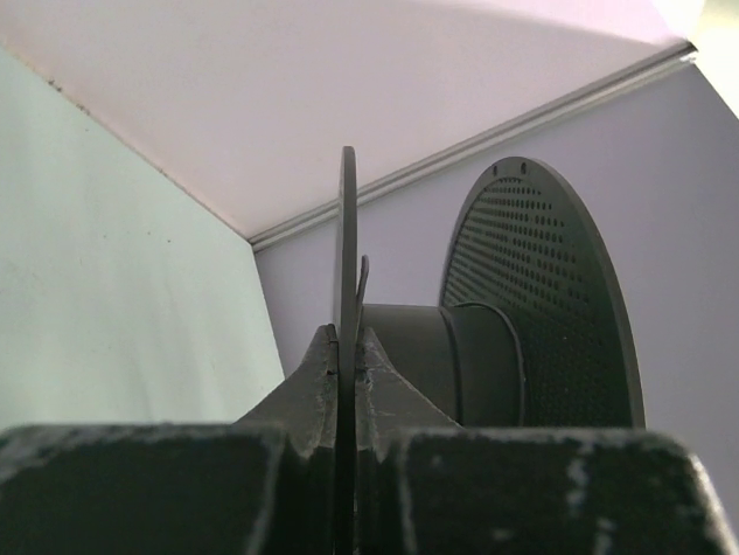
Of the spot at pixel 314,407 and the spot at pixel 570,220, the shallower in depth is the spot at pixel 314,407.
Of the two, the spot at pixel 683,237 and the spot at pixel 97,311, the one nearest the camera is the spot at pixel 97,311.
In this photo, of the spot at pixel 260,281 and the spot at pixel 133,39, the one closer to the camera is the spot at pixel 133,39.
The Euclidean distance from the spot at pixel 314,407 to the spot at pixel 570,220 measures 9.0 cm.
